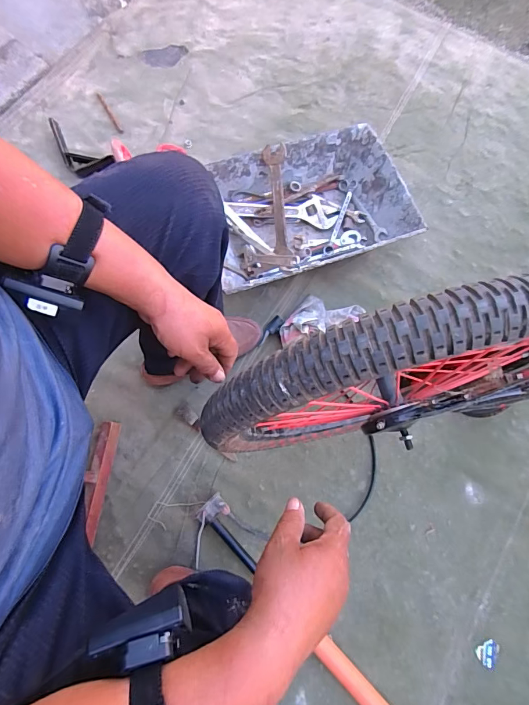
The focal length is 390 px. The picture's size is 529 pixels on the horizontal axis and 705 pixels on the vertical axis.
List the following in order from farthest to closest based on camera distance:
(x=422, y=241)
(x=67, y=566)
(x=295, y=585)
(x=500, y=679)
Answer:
(x=422, y=241), (x=500, y=679), (x=67, y=566), (x=295, y=585)

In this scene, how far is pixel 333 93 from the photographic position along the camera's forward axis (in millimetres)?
1094

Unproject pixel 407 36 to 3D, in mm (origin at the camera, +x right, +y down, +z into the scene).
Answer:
(412, -912, 1138)

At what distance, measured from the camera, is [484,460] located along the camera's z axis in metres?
0.815

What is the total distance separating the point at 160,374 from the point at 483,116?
1.096 m

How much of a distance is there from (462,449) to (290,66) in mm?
1102

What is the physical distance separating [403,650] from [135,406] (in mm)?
677

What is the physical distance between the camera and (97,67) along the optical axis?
3.558ft

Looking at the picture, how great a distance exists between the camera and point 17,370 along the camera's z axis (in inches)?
10.71

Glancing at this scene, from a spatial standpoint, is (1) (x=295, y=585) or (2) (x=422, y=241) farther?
(2) (x=422, y=241)

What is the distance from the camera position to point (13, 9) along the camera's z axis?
1.061 meters

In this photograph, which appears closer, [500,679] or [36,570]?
[36,570]

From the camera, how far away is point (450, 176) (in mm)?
1013

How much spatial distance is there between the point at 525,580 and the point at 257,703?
72.5cm

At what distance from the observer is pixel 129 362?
83.6 cm

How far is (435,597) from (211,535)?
431 millimetres

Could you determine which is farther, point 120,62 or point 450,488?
point 120,62

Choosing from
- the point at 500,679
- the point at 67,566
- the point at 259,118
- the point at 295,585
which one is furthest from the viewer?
the point at 259,118

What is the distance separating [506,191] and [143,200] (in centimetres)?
98.5

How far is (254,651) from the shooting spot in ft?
0.899

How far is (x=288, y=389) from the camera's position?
1.095ft

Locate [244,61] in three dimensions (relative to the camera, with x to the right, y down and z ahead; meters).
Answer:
(-0.057, -0.824, 1.116)

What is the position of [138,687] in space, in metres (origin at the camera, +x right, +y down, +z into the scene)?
(-0.083, 0.219, 0.258)
